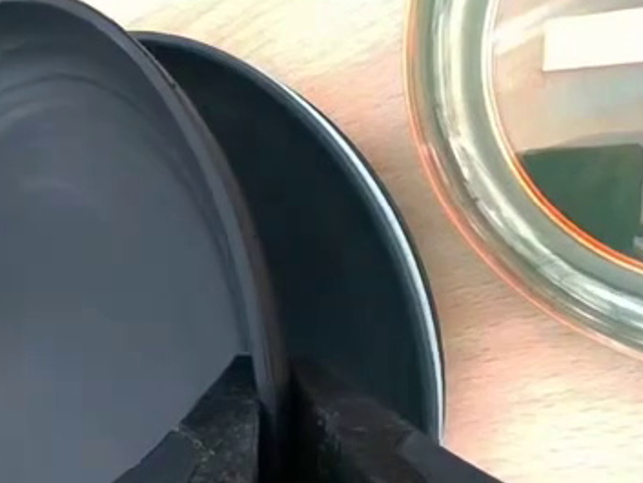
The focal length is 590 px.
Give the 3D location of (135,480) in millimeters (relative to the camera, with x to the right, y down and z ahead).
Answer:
(-19, 25, 58)

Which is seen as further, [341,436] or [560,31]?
[560,31]

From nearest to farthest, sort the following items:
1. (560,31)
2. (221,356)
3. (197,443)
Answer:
1. (197,443)
2. (221,356)
3. (560,31)

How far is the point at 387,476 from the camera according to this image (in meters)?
0.064

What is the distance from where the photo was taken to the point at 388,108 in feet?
0.580

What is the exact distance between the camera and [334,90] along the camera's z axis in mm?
182

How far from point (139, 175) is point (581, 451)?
0.441 ft

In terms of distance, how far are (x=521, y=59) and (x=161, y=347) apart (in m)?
0.112

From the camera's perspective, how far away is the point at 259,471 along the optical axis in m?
0.076

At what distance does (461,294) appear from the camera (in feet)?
0.567

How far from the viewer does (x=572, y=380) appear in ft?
0.541

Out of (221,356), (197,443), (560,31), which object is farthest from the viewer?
(560,31)

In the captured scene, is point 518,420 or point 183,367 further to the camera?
point 518,420

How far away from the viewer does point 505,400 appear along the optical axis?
0.171m

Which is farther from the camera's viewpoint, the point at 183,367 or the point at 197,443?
the point at 183,367

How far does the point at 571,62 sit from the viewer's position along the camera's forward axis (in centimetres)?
15.4

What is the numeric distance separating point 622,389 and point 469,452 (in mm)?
43

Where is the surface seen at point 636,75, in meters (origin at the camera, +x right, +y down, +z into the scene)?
(0.071, -0.037, 0.150)

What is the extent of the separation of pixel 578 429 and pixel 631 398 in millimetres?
15

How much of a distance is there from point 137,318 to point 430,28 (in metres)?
0.104

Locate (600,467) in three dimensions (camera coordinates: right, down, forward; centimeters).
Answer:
(7.2, 5.9, 16.4)

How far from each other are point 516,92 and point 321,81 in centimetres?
5.5

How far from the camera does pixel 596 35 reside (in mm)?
153
